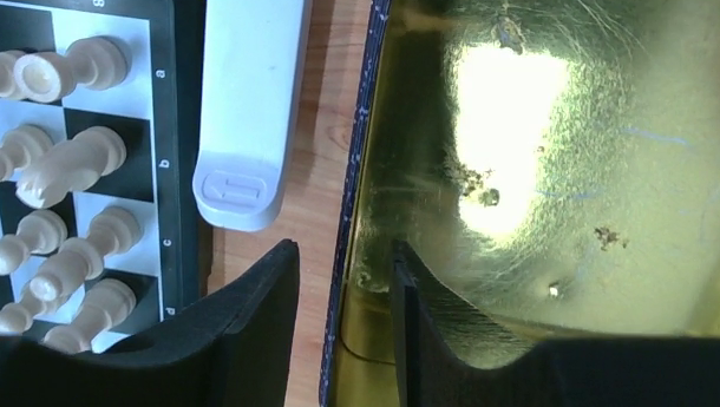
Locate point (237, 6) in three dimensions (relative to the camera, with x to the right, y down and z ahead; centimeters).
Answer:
(-3.6, -5.8, 14.8)

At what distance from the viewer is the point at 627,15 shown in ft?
0.499

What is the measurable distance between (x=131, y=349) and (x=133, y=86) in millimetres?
121

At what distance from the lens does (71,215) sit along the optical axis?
0.190m

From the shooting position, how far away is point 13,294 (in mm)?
209

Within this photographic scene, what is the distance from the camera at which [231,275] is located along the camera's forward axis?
21.4cm

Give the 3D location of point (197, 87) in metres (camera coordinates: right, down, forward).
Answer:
(-0.054, -0.039, 0.169)

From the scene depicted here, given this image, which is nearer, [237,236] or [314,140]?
[314,140]

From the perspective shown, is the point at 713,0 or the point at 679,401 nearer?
the point at 679,401

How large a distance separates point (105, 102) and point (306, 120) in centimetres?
6.8

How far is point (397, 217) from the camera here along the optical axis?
189mm

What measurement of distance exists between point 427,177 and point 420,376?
0.119 metres

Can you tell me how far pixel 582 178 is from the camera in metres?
0.175

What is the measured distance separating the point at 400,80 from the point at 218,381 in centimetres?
12.3

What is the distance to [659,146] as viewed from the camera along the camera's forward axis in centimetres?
16.8

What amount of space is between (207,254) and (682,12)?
0.606 ft

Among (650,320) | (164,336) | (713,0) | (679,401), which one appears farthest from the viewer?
(650,320)

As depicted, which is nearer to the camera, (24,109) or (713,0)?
(713,0)

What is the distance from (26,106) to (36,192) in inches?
1.92

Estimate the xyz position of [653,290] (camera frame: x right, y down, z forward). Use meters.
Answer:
(0.111, 0.033, 0.190)

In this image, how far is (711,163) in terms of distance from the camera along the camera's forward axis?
168mm

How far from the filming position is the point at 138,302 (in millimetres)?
204

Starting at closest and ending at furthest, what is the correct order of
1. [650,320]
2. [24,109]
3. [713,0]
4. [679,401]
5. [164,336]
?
[679,401] → [164,336] → [713,0] → [24,109] → [650,320]
